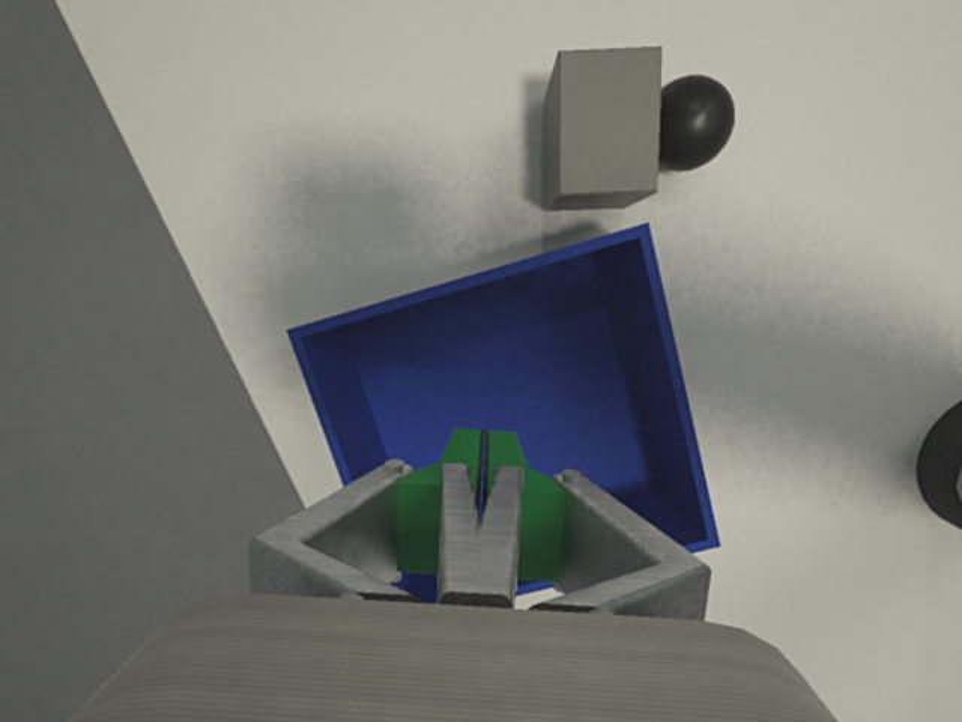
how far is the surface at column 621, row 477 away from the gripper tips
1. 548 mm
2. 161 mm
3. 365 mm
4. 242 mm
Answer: 2. 161 mm
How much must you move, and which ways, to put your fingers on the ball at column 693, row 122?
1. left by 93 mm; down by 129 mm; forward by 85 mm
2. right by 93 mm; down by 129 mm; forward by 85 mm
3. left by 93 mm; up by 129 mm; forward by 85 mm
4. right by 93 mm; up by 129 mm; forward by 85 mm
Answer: 4. right by 93 mm; up by 129 mm; forward by 85 mm
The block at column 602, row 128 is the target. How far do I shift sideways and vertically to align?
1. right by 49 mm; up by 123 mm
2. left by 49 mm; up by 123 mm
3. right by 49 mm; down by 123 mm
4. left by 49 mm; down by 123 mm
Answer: 1. right by 49 mm; up by 123 mm
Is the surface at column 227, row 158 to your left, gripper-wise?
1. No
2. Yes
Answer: 2. Yes
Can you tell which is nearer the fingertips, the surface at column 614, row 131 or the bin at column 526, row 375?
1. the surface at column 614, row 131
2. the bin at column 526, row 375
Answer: 2. the bin at column 526, row 375
